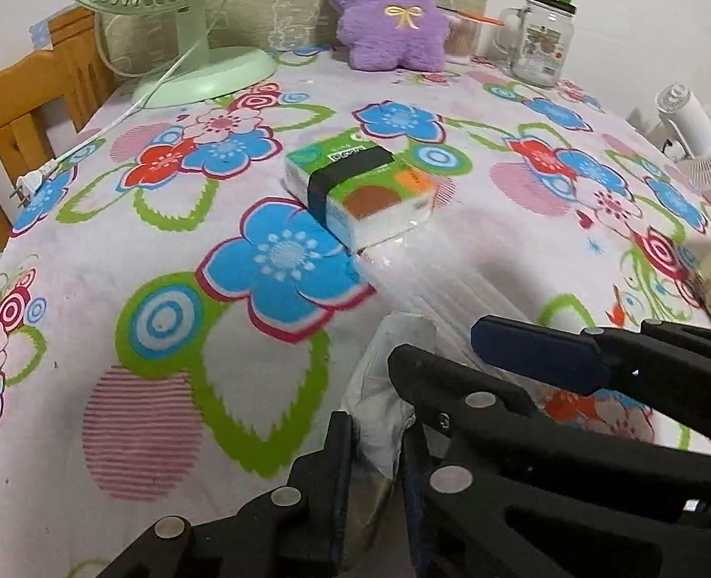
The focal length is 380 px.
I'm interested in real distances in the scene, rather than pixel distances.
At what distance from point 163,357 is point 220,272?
0.163 ft

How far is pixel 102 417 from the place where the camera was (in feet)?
0.400

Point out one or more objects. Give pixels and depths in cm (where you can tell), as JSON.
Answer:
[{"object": "small white fan", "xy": [705, 150]}, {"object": "tissue pack", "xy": [361, 192], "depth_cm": 17.7}, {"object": "flowered tablecloth", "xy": [171, 390], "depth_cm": 13.2}, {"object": "purple plush", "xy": [390, 8], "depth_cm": 34.3}, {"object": "glass jar", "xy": [542, 37]}]

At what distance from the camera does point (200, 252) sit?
0.181 m

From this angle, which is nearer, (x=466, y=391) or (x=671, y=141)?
(x=466, y=391)

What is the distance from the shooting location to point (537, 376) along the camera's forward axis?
11.5 cm

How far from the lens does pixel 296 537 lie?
6.4 cm

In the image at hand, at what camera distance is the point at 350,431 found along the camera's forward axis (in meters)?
0.104

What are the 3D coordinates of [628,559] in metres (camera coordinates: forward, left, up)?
(0.032, -0.038, -0.036)

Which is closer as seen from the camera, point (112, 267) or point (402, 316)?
point (402, 316)

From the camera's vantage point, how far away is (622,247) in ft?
0.678

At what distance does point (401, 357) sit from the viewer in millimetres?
112

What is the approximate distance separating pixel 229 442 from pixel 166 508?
0.035 m

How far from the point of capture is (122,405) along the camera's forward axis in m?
0.127

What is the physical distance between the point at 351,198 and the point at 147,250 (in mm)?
112

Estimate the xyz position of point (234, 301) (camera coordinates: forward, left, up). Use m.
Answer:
(0.162, 0.053, -0.005)

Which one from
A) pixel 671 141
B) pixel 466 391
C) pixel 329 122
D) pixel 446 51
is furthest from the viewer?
pixel 671 141

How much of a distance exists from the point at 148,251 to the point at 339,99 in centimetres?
22.6
